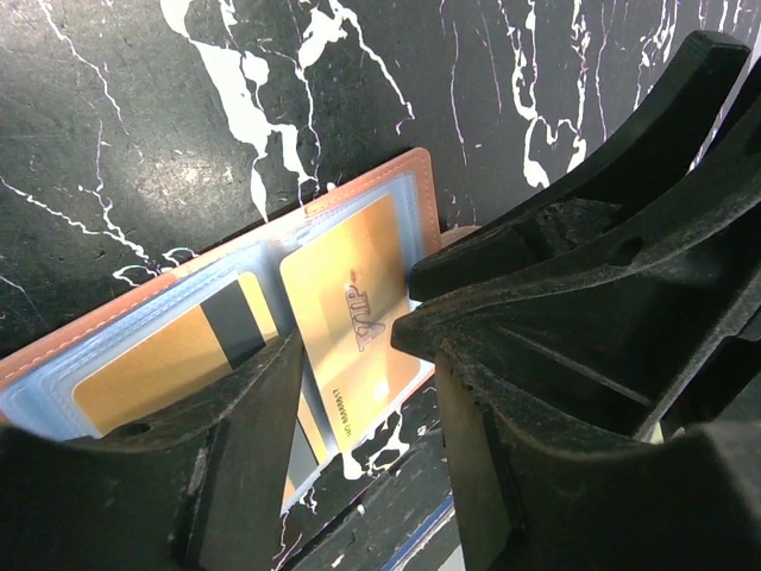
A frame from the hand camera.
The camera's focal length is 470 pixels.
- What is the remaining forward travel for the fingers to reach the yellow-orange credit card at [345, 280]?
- about 2.4 cm
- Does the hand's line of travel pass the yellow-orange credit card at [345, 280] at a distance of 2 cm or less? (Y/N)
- Y
